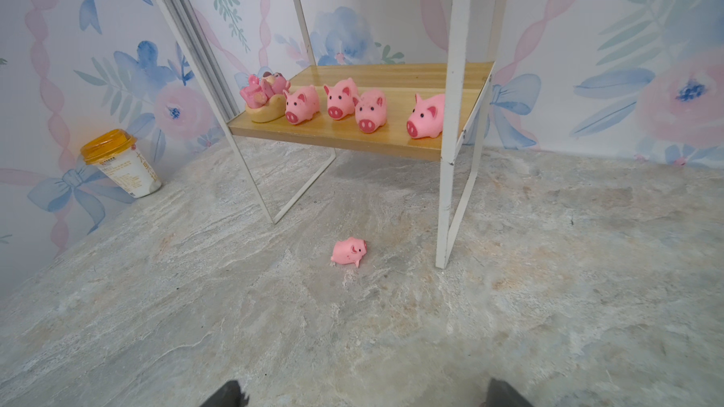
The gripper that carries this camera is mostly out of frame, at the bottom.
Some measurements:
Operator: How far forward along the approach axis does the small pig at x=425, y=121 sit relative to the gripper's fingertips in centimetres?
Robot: 18.8 centimetres from the fingertips.
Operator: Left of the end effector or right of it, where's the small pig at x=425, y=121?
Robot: That's right.
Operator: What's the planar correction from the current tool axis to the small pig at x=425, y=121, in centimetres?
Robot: Shift 4.6 centimetres right and 7.0 centimetres up.
